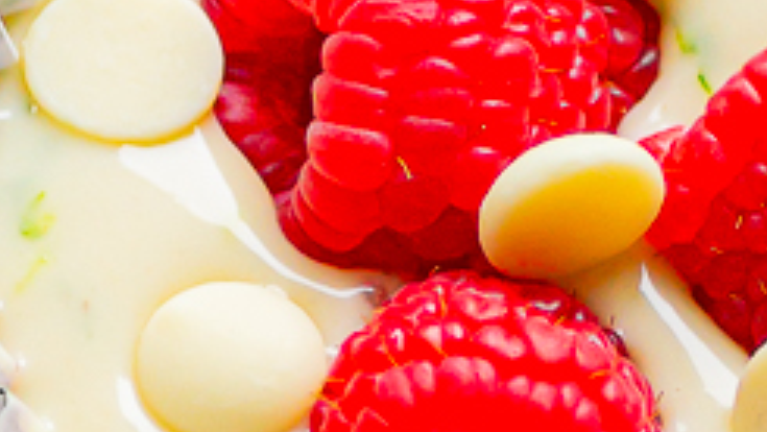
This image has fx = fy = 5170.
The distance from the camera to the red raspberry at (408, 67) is 29.8 centimetres.
